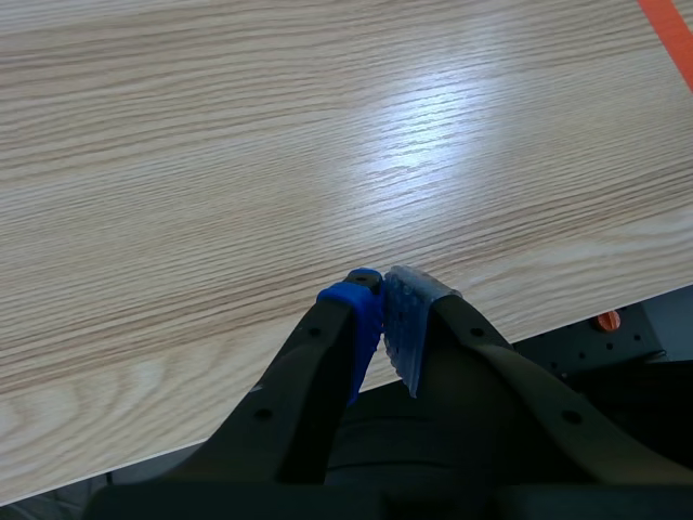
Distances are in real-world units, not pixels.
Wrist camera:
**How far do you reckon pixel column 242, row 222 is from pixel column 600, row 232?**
15.8 cm

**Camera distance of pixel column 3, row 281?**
16.5 cm

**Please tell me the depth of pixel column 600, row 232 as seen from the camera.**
18.9 cm

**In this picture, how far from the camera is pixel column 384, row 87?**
20.2 cm

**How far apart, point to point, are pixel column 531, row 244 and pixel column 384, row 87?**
9.9 cm

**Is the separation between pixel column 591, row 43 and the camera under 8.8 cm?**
no

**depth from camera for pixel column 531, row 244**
18.5 cm

